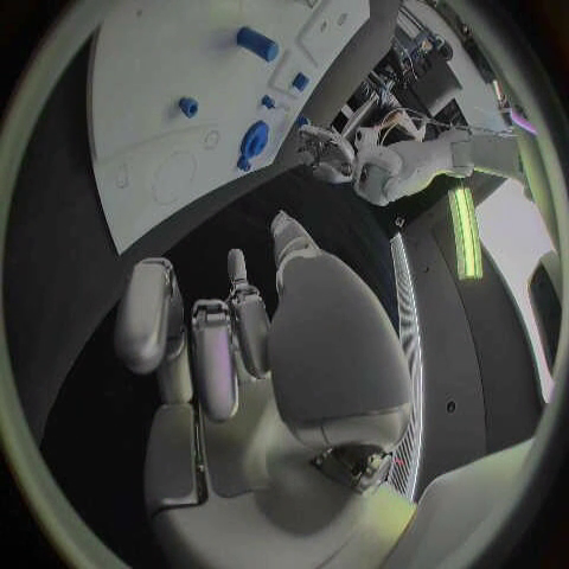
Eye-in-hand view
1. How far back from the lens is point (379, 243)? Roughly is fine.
approx. 6ft
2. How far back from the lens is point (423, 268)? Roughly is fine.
approx. 5ft
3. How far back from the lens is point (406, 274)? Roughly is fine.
approx. 6ft
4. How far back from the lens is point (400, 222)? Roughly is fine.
approx. 7ft
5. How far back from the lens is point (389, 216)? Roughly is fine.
approx. 8ft
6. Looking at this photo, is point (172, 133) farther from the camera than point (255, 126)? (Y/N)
N
